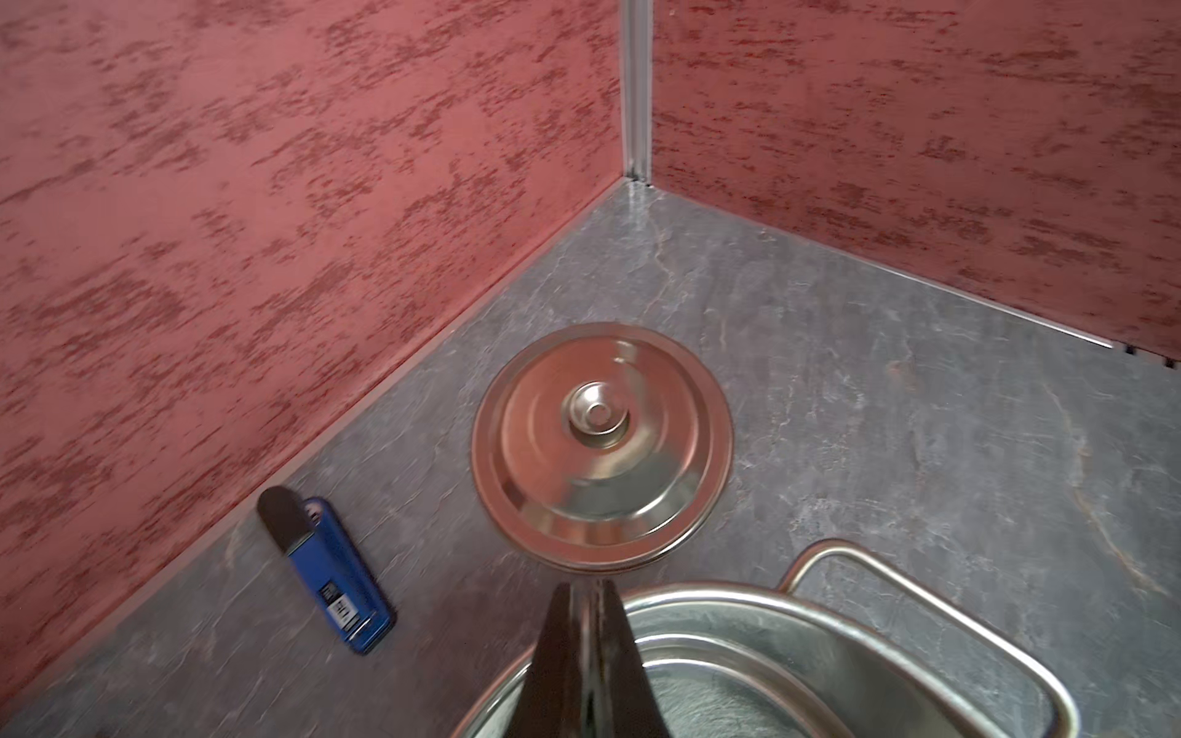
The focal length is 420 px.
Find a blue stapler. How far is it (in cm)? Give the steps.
Location: (301, 524)
Edges: (278, 486), (379, 639)
Span in the image = √((379 - 278)² + (639 - 486)²) = 183 px
Real span ≈ 15.0 cm
Distance from the camera = focal length × real span / span in the image = 420 × 15.0 / 183 = 34.4 cm
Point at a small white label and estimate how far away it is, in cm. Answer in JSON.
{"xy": [342, 611], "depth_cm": 31.9}
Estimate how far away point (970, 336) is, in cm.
44.7
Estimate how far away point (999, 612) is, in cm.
30.8
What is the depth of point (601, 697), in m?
0.064
